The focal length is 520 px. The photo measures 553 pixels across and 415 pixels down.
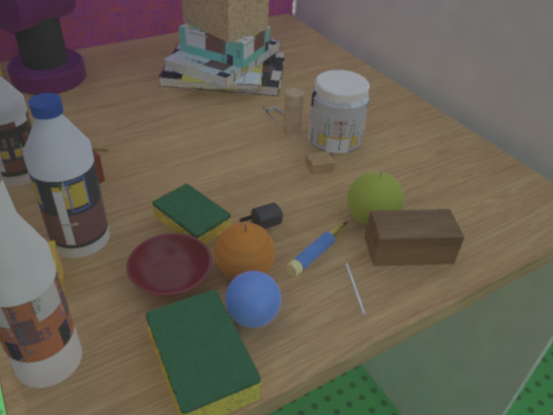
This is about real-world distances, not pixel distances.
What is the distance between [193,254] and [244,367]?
17.4cm

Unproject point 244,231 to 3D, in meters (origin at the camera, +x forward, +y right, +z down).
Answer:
(0.556, -0.034, 0.026)

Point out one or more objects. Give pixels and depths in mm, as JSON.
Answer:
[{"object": "jar", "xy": [338, 111], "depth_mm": 734}, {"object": "marker", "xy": [314, 250], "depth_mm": 605}, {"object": "bottle", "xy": [65, 180], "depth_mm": 530}, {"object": "box", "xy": [225, 7], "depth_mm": 827}]

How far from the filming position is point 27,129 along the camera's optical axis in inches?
26.20

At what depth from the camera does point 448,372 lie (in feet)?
3.771

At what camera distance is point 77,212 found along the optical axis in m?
0.560

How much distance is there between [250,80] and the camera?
89.8 cm

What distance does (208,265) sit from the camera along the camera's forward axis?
57.1 cm

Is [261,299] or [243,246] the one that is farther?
[243,246]

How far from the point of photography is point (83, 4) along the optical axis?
3.216 feet

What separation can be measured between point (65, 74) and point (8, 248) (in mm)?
577

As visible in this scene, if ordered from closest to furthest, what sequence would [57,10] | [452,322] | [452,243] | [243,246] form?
[243,246]
[452,243]
[57,10]
[452,322]

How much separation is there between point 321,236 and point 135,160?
305mm

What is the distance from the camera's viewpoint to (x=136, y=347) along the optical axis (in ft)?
1.683

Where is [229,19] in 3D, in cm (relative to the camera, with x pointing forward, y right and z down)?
(83.7, -7.6, -30.4)

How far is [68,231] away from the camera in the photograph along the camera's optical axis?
57.3 cm

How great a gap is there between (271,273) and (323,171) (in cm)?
20.8

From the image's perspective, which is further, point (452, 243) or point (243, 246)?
point (452, 243)
